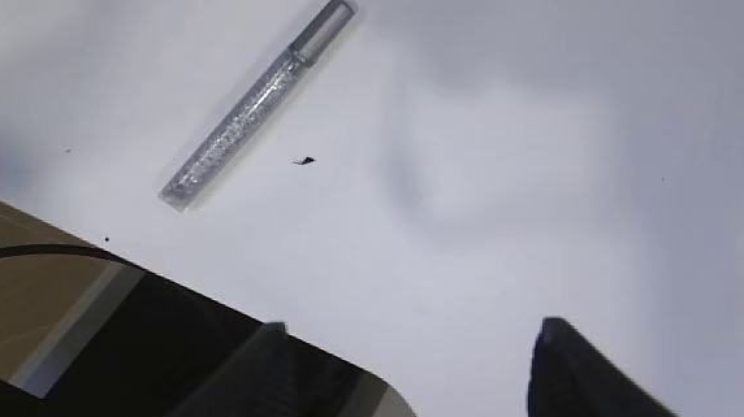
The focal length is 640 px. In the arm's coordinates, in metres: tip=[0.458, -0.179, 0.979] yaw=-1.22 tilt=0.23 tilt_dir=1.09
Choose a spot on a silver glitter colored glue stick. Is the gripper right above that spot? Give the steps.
Silver glitter colored glue stick: pixel (260, 101)
Spot straight below the gripper: (462, 157)
Error right in the picture ≈ -0.093 m
Error up in the picture ≈ 0.025 m
Picture right, in the arm's axes = (cos(yaw), sin(yaw)) = (cos(-1.22), sin(-1.22)) = (0.344, -0.939)
Picture up, in the arm's axes = (-sin(yaw), cos(yaw)) = (0.939, 0.344)
Move = error right × picture right + error up × picture up = -0.093 × (0.344, -0.939) + 0.025 × (0.939, 0.344) = (-0.009, 0.096) m
Target = tip + move = (0.458, -0.179) + (-0.009, 0.096) = (0.449, -0.083) m
Length of the move = √((-0.009)² + 0.096²) = 0.096 m
Lined up (within 0.02 m)? 0.096 ≥ 0.02, so no
